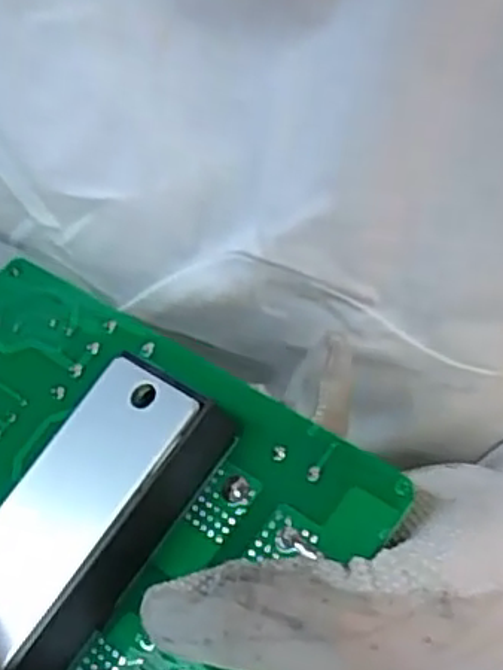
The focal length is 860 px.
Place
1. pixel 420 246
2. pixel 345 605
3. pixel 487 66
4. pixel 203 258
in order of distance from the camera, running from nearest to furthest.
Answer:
pixel 345 605 → pixel 487 66 → pixel 420 246 → pixel 203 258

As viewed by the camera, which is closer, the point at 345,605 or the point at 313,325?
the point at 345,605

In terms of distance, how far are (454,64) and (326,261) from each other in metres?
0.053

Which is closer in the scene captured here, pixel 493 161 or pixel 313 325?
pixel 493 161

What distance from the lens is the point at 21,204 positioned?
237 mm

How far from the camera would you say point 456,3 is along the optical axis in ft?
0.610

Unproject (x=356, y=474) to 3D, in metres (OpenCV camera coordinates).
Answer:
(0.023, 0.030, 0.187)

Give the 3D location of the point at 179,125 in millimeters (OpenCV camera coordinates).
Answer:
(-18, -52, 220)

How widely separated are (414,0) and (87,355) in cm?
11.6

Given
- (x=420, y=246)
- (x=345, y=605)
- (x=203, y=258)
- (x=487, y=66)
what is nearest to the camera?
(x=345, y=605)

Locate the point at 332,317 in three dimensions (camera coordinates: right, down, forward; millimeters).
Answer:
(21, -4, 225)

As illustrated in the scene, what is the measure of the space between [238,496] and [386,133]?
89 mm

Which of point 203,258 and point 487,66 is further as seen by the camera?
point 203,258

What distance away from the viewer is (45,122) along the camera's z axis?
225mm

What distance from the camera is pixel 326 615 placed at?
156mm

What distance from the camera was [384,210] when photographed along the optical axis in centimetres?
20.7

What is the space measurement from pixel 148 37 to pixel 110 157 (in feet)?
0.099

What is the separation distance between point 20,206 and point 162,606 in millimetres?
123

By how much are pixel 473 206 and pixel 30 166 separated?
11.3 cm

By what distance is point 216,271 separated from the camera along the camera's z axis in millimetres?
229

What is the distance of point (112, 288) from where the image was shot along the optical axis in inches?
9.61

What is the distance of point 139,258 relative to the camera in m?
0.234

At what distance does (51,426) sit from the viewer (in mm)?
223
